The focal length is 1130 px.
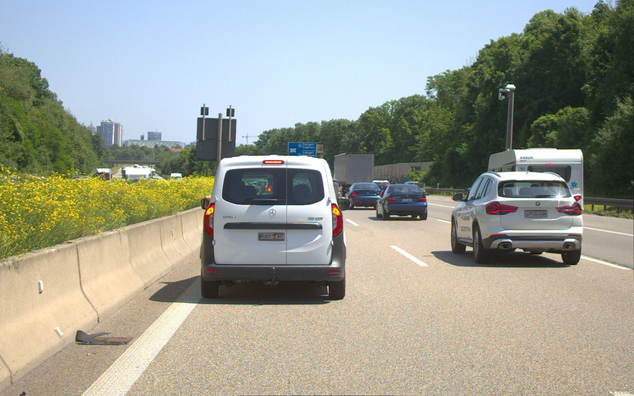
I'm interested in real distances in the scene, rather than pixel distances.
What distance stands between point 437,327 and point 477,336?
2.05 feet

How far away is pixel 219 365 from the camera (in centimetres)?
914

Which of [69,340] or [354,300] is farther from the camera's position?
[354,300]

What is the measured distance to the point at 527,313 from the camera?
12.9 m

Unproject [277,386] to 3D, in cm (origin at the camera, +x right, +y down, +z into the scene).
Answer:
(-27, 140, 828)

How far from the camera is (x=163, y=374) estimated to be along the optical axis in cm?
876

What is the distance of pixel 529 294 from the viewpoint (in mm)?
15022

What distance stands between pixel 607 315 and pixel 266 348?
462 centimetres

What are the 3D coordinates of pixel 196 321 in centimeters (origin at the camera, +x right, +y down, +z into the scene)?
(-126, 134, 1200)

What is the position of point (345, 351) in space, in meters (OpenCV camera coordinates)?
(0.27, 1.38, 9.93)

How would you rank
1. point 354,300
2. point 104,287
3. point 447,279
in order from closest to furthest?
point 104,287 → point 354,300 → point 447,279

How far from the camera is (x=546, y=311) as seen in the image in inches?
521

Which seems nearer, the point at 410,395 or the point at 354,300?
the point at 410,395

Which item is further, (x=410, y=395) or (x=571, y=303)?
(x=571, y=303)

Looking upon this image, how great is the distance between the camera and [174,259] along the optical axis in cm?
1793

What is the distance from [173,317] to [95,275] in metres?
0.96

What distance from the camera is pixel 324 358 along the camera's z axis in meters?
9.64

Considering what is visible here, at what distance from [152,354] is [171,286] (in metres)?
5.98

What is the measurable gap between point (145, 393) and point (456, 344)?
3532 mm

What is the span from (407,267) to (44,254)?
10.4 meters

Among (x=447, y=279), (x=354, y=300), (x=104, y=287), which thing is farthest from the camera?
(x=447, y=279)

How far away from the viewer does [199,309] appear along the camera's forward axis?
13.0 metres

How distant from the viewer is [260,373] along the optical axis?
876cm
